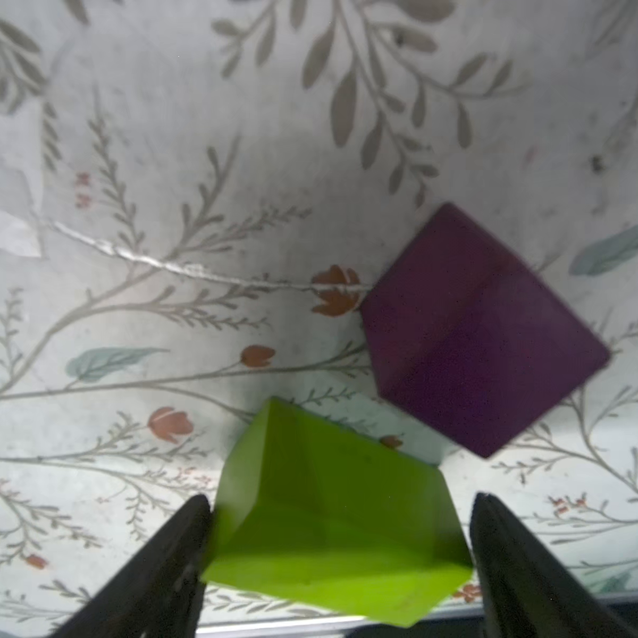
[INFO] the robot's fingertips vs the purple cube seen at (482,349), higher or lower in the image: Lower.
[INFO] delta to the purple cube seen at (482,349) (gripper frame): 0.021 m to the right, 0.058 m up, 0.014 m back.
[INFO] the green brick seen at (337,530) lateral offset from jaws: 0.003 m to the left.
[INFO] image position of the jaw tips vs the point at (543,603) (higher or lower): Higher.
